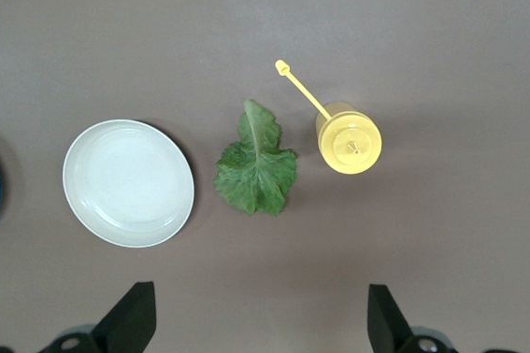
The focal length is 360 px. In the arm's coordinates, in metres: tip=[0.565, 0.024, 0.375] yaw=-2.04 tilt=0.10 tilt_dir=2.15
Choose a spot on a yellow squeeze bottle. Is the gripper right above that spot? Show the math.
Yellow squeeze bottle: at (350, 142)
Spot straight below the gripper: (292, 150)
Offset right in the picture ≈ 0.062 m
Offset up in the picture ≈ 0.037 m
Picture right, in the arm's axes = (cos(yaw), sin(yaw)) = (cos(-2.04), sin(-2.04)) = (-0.452, -0.892)
Picture up, in the arm's axes = (-sin(yaw), cos(yaw)) = (0.892, -0.452)
Move = offset right * picture right + offset up * picture up = 0.062 * (-0.452, -0.892) + 0.037 * (0.892, -0.452) = (0.005, -0.072) m
Target = tip + move = (0.565, 0.024) + (0.005, -0.072) = (0.570, -0.048) m
Distance to move = sqrt(0.005^2 + (-0.072)^2) = 0.072 m
Lined up (within 0.02 m)? 0.072 >= 0.02, so no
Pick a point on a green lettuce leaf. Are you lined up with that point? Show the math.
Green lettuce leaf: at (254, 178)
Spot straight below the gripper: (292, 150)
Offset right in the picture ≈ -0.056 m
Offset up in the picture ≈ -0.040 m
Picture right, in the arm's axes = (cos(yaw), sin(yaw)) = (cos(-2.04), sin(-2.04)) = (-0.452, -0.892)
Picture up, in the arm's axes = (-sin(yaw), cos(yaw)) = (0.892, -0.452)
Move = offset right * picture right + offset up * picture up = -0.056 * (-0.452, -0.892) + (-0.040) * (0.892, -0.452) = (-0.010, 0.068) m
Target = tip + move = (0.565, 0.024) + (-0.010, 0.068) = (0.555, 0.092) m
Distance to move = sqrt((-0.010)^2 + 0.068^2) = 0.069 m
Lined up (within 0.02 m)? 0.069 >= 0.02, so no
